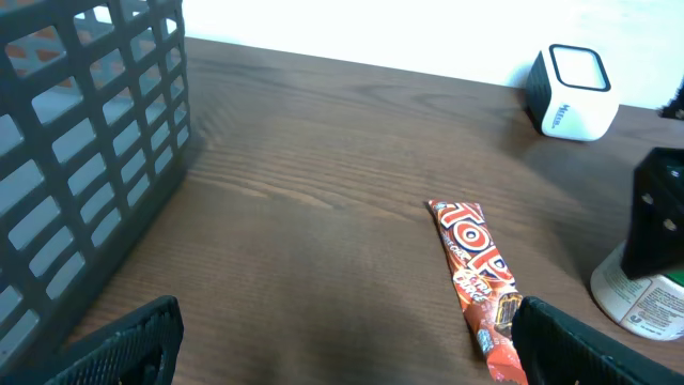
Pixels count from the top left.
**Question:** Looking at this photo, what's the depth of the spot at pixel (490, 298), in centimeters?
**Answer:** approximately 24.5 cm

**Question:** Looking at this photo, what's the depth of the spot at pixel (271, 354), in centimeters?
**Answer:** approximately 22.1 cm

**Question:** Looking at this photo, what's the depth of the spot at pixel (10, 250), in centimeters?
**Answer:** approximately 14.7 cm

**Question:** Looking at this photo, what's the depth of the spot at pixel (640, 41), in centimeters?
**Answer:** approximately 52.3 cm

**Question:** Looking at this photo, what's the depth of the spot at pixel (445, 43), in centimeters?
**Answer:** approximately 55.4 cm

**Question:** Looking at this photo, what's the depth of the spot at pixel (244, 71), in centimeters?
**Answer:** approximately 50.9 cm

